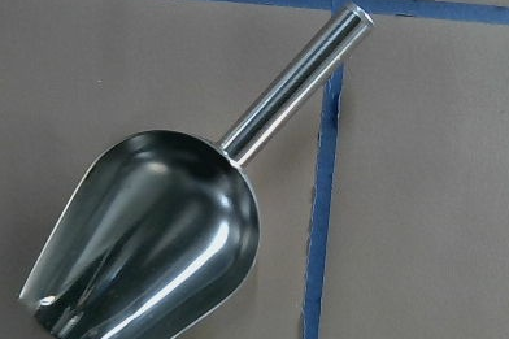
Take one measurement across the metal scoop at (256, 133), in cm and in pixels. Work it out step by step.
Physical size ~ 23.5 cm
Edges: (55, 335), (371, 19)
Apparent size = sqrt((371 - 55)**2 + (335 - 19)**2) = 447 px
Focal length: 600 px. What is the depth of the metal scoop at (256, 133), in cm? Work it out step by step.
Distance from the camera = focal length * physical size / apparent size = 600 * 23.5 / 447 = 31.5 cm
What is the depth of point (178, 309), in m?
0.322
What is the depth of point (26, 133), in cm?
34.6
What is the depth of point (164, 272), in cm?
31.9
